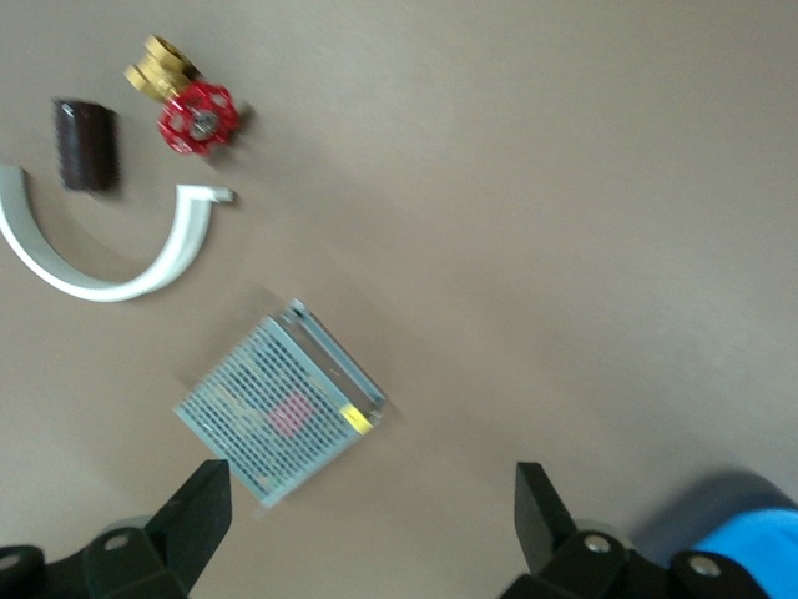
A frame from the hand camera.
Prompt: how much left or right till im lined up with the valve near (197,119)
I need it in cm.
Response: 11.8 cm to the left

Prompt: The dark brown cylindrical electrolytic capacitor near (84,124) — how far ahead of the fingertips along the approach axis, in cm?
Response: 18.0 cm

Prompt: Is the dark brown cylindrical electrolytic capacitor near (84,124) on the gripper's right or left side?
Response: left

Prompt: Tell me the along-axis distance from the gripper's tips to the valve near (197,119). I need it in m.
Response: 0.150 m

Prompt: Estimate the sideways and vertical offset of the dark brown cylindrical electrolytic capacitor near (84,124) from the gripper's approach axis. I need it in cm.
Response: 20.9 cm to the left and 17.1 cm up

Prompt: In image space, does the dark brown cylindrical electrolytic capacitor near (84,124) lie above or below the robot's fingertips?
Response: above

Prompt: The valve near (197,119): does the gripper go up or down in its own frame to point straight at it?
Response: up

